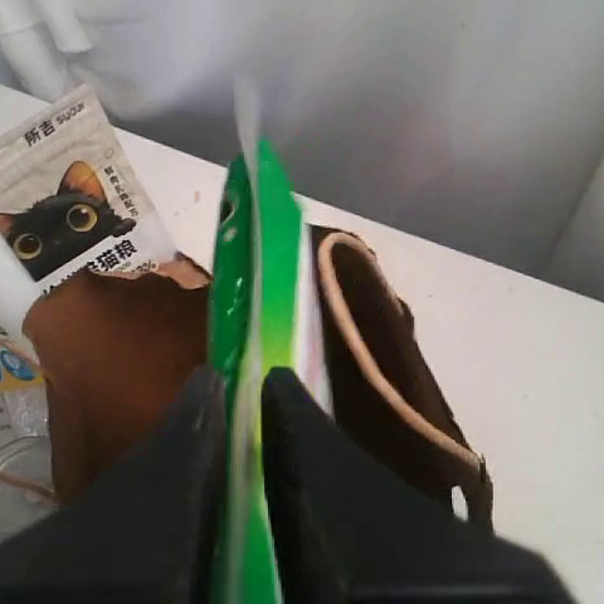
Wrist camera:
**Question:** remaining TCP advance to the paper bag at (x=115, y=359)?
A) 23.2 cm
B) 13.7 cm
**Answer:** A) 23.2 cm

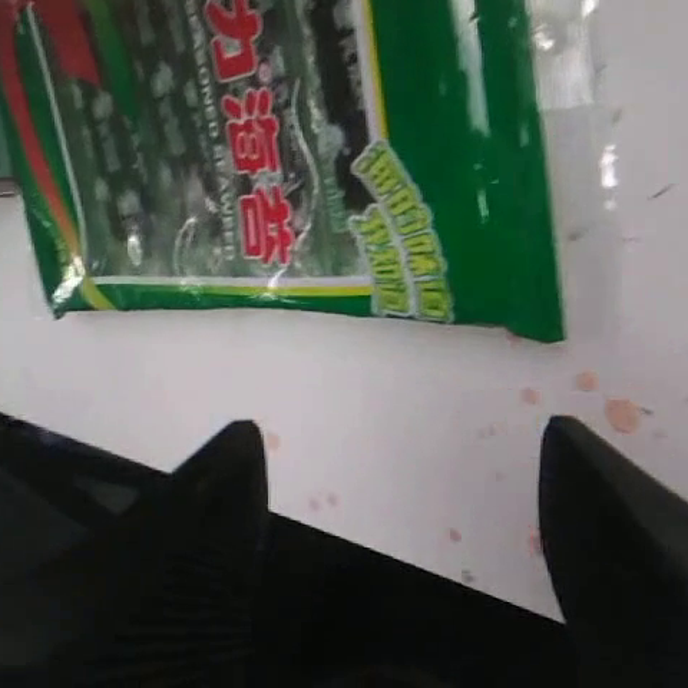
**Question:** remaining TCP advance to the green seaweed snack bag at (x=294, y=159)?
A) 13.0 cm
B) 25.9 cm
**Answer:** A) 13.0 cm

